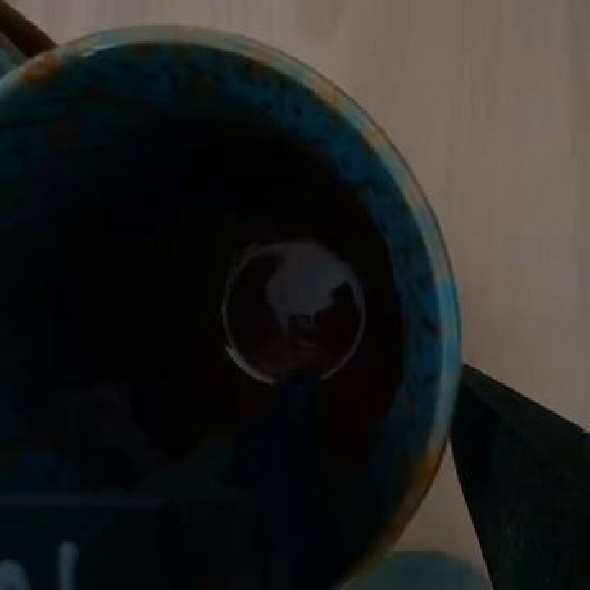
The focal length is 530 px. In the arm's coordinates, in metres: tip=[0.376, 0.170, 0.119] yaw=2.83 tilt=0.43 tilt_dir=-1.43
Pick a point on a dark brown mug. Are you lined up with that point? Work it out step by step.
Dark brown mug: pixel (145, 281)
Going straight down, the gripper lands at: (424, 353)
Error right in the image ≈ -0.071 m
Error up in the image ≈ 0.025 m
Image right, in the arm's axes = (cos(yaw), sin(yaw)) = (cos(2.83), sin(2.83)) = (-0.952, 0.307)
Image up, in the arm's axes = (-sin(yaw), cos(yaw)) = (-0.307, -0.952)
Move = error right × image right + error up × image up = -0.071 × (-0.952, 0.307) + 0.025 × (-0.307, -0.952) = (0.060, -0.046) m
Goal = tip + move = (0.376, 0.170) + (0.060, -0.046) = (0.436, 0.124) m
Distance to move = √(0.060² + (-0.046)²) = 0.076 m
Lined up (within 0.02 m)? 0.076 ≥ 0.02, so no
